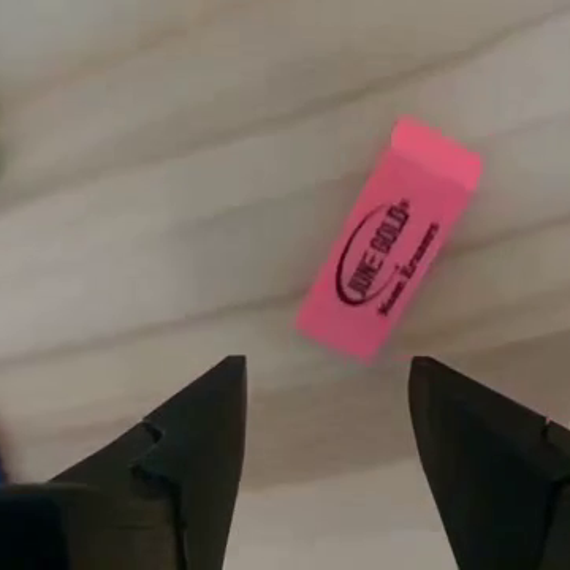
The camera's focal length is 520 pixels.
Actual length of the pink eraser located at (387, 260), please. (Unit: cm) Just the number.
5.1
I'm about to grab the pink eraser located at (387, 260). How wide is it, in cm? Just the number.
2.0
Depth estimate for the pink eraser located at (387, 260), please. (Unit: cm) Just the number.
11.1
